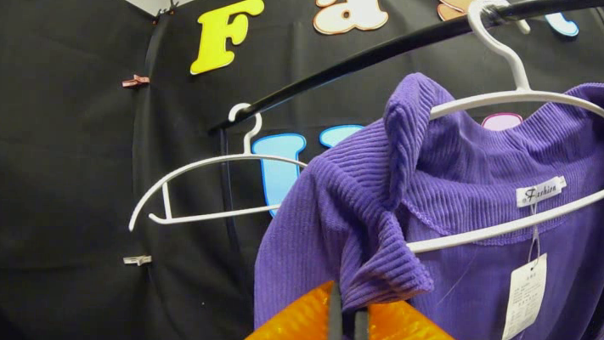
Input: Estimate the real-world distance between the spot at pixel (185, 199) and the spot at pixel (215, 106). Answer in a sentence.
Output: The 3D distance between the spot at pixel (185, 199) and the spot at pixel (215, 106) comes to 14.0 in.
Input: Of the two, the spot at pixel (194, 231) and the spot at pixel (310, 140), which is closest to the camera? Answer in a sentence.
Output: When the spot at pixel (194, 231) and the spot at pixel (310, 140) are compared by distance to the camera, the closer is the spot at pixel (310, 140).
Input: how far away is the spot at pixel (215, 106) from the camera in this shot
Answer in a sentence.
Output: The spot at pixel (215, 106) appears at a camera distance of 32.6 in.
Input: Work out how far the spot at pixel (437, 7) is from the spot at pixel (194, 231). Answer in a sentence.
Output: In the real scene, the spot at pixel (437, 7) and the spot at pixel (194, 231) are separated by 45.3 in, point to point.
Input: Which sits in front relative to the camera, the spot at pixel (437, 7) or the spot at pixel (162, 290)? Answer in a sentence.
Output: When the spot at pixel (437, 7) and the spot at pixel (162, 290) are compared by distance to the camera, the closer is the spot at pixel (437, 7).
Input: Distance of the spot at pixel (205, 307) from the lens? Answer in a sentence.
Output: As far as I can tell, the spot at pixel (205, 307) is 33.4 in from the camera.
